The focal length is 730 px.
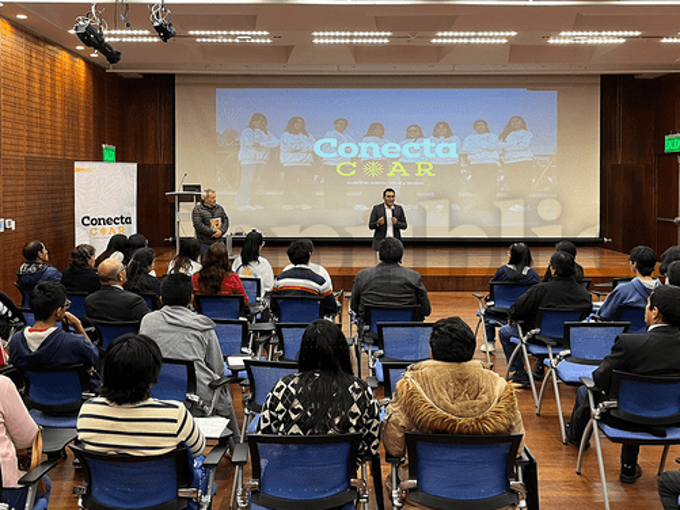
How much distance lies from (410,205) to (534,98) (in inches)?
128

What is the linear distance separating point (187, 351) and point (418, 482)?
5.35 ft

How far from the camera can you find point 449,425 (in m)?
2.78

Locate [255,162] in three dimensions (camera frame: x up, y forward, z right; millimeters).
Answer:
(1872, 14730, -1696)

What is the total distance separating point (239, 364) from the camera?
14.3ft

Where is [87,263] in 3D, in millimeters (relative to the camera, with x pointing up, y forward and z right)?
(-77, 6321, -2191)

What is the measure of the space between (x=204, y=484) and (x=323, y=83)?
12.3 meters

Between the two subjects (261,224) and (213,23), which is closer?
(213,23)

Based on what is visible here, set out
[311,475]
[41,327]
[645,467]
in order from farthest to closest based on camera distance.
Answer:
[645,467] > [41,327] > [311,475]

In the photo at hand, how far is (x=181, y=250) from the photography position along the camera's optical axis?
6079 millimetres

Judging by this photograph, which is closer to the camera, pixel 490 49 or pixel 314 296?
pixel 314 296

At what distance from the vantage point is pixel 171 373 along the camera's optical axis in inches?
150

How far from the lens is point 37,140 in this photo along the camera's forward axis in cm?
1029

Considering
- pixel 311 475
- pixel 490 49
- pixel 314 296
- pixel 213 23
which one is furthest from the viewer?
pixel 490 49

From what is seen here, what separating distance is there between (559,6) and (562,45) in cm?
353

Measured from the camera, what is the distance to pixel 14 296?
32.6 feet

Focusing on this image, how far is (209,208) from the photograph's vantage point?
990 centimetres

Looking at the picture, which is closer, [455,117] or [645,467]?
[645,467]

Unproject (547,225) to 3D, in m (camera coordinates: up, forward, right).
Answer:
(0.59, 14.98, 4.22)

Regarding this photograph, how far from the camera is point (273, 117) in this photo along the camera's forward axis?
47.8ft

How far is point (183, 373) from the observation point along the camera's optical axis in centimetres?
378

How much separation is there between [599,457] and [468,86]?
1152cm

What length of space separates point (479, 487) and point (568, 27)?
8.53m
